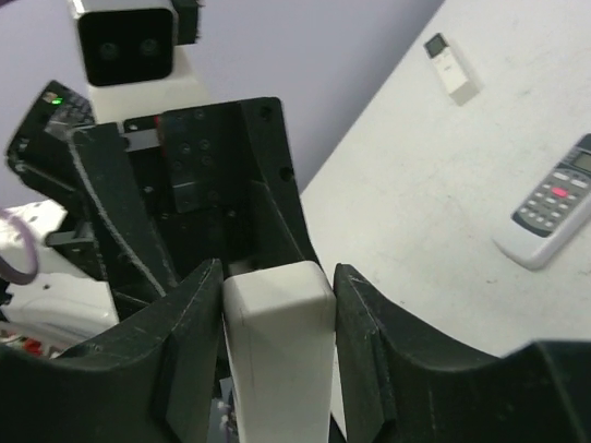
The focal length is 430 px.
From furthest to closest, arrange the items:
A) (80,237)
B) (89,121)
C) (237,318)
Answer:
(80,237) → (89,121) → (237,318)

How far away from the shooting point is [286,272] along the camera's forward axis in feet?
0.45

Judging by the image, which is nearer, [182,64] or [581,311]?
[182,64]

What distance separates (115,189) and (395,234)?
413 mm

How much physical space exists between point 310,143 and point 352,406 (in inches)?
28.19

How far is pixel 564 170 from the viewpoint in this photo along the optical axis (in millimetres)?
385

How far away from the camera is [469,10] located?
655mm

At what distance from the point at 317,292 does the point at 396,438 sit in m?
0.06

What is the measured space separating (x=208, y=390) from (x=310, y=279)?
1.73 inches

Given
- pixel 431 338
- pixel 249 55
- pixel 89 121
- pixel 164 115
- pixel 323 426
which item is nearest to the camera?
pixel 431 338

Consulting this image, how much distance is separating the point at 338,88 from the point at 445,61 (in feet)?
0.76

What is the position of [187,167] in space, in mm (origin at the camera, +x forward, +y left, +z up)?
(205, 52, 26)

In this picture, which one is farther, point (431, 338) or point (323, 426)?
point (323, 426)

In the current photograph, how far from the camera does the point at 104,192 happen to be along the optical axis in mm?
173

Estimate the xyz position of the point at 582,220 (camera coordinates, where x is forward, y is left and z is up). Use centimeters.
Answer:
(36.2, -24.1, 0.0)

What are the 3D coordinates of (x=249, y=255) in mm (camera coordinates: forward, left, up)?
(233, 25, -19)

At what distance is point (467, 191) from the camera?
1.581 ft

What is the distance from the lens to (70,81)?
0.65 m

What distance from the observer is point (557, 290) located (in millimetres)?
354

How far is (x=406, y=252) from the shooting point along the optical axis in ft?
1.66

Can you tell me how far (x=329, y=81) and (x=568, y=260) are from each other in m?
0.53

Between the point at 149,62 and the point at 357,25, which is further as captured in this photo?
the point at 357,25

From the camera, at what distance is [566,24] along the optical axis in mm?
492
